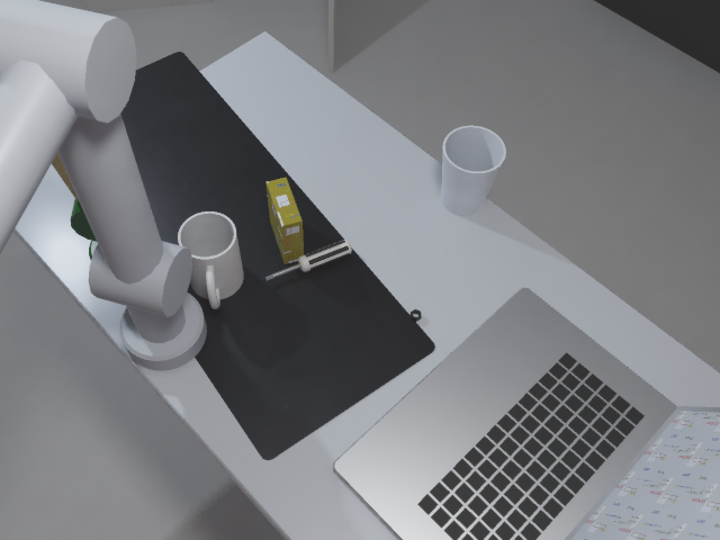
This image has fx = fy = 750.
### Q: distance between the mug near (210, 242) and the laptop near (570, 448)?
approx 49.8 centimeters

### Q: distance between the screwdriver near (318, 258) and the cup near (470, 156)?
approx 25.1 centimeters

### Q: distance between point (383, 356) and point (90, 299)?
approx 37.8 centimeters

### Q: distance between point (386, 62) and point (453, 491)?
approx 160.6 centimeters

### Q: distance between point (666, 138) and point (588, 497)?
approx 149.5 centimeters

